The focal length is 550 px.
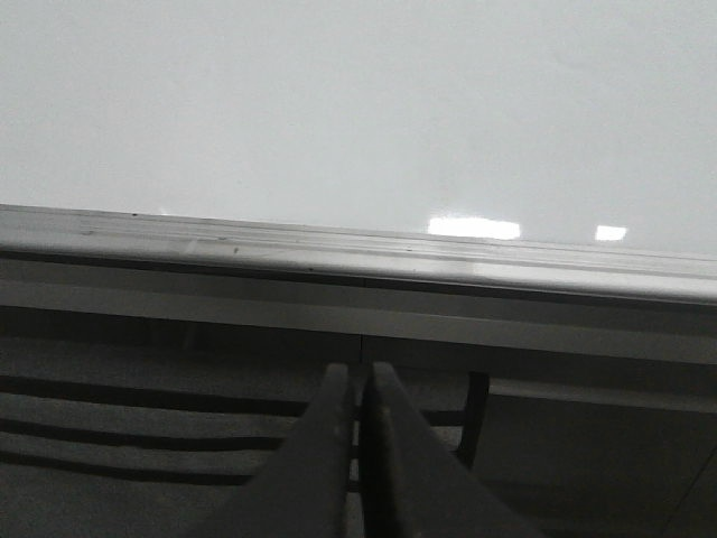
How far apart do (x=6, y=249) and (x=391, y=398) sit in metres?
0.22

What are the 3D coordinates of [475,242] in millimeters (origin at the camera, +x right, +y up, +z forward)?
(51, 2, 242)

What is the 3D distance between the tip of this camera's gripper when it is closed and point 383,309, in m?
0.14

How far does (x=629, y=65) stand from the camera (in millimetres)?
235

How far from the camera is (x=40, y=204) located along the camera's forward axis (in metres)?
0.26

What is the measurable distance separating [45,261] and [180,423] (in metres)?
0.15

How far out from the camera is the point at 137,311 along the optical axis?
0.880 feet

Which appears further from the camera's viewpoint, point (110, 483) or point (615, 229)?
point (110, 483)

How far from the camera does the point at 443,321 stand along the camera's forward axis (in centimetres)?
25.5

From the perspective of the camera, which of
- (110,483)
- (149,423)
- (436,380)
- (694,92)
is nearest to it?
(694,92)

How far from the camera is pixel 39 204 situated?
10.06 inches

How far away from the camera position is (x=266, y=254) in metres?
0.24

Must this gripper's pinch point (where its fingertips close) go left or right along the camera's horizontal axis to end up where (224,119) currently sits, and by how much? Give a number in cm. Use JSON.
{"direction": "left", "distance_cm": 6.0}

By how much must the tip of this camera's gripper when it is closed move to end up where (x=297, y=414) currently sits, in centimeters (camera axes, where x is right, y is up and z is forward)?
(-3.8, -7.1, 22.7)

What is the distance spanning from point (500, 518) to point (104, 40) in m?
0.26

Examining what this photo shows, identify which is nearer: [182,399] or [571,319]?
[571,319]

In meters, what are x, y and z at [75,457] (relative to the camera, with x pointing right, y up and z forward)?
(-0.198, -0.147, 0.389)

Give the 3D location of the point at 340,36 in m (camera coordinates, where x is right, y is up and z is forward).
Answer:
(-0.009, 0.093, 0.246)

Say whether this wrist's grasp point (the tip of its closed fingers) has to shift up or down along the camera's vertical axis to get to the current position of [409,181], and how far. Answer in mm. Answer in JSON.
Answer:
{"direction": "up", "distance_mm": 62}

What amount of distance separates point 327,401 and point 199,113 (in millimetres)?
192

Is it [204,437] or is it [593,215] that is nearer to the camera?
[593,215]

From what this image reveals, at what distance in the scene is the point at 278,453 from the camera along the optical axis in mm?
78

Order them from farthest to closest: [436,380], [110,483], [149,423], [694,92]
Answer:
[110,483] → [149,423] → [436,380] → [694,92]

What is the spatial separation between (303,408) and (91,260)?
15.7cm

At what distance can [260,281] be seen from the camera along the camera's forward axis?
9.69 inches

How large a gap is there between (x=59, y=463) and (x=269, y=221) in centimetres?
28.0

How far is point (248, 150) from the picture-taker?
250 millimetres
